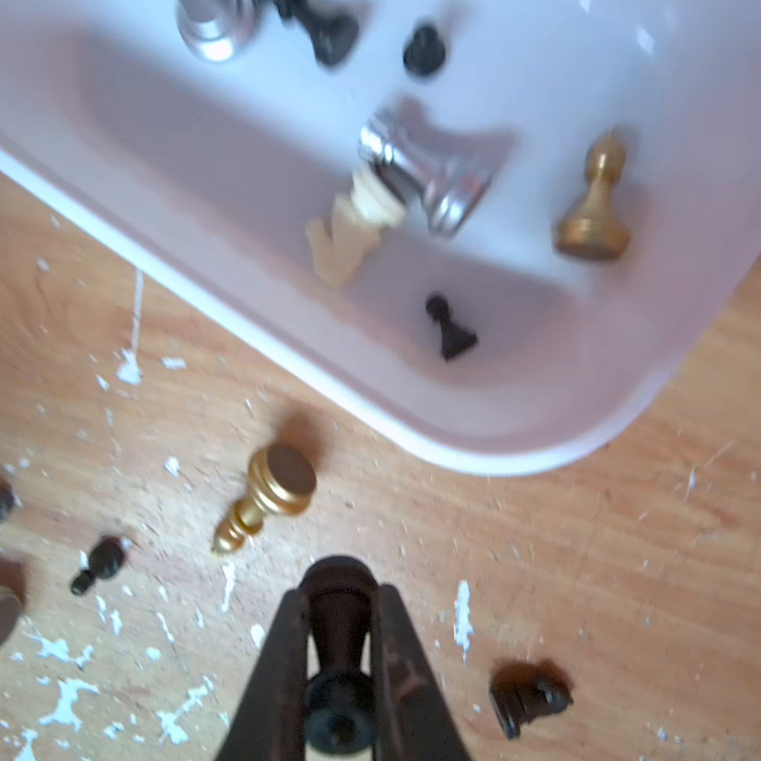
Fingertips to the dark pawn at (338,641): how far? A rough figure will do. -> 1 centimeter in a straight line.
